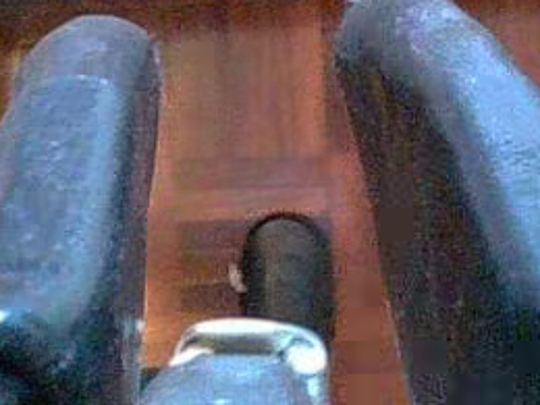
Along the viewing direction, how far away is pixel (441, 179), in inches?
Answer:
2.8 in
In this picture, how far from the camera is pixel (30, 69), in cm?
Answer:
7.8 cm
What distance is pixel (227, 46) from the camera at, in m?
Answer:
0.699 m
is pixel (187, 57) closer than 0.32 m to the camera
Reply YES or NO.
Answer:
NO
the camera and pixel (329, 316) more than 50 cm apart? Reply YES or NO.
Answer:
YES
